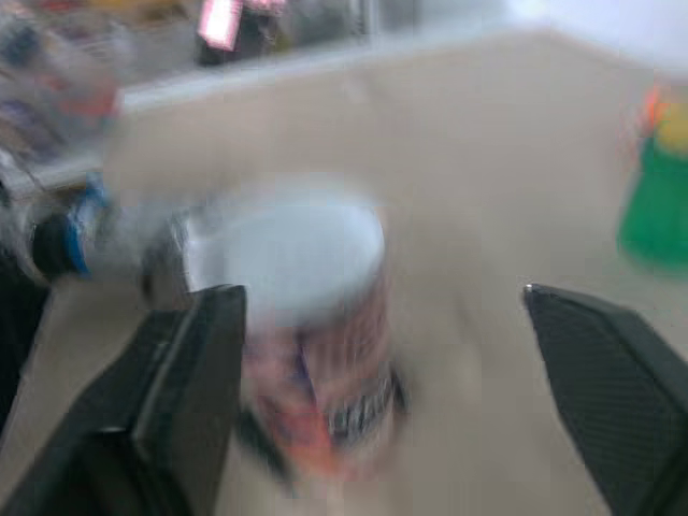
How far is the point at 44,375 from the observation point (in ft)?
1.015

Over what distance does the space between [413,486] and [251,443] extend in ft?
0.315

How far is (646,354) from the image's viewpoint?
6.6 centimetres

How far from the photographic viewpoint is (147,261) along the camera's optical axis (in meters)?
0.319

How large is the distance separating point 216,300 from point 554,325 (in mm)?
70

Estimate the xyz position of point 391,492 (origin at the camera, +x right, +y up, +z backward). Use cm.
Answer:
(2.4, -12.3, -22.2)

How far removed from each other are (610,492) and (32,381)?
0.362 m

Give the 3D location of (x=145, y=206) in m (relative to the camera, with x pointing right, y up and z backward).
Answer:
(-0.157, 0.040, -0.332)

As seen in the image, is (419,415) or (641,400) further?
(419,415)

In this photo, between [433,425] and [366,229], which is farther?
[433,425]

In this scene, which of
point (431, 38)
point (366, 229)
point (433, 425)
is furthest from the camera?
point (431, 38)

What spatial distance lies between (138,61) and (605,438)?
105.3 centimetres

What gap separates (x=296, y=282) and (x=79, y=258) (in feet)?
0.826

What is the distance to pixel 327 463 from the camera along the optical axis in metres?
0.216

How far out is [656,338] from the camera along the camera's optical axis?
70 mm

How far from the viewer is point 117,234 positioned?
317 mm

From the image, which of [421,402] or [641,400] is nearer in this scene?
[641,400]

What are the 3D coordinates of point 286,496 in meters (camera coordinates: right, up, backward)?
(-0.032, -0.127, -0.226)

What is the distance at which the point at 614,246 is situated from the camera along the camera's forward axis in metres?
0.347

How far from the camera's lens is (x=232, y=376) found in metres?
0.086

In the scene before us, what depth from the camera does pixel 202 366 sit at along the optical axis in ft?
0.219

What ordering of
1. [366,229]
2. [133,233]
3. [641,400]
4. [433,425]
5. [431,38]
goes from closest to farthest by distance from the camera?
1. [641,400]
2. [366,229]
3. [433,425]
4. [133,233]
5. [431,38]
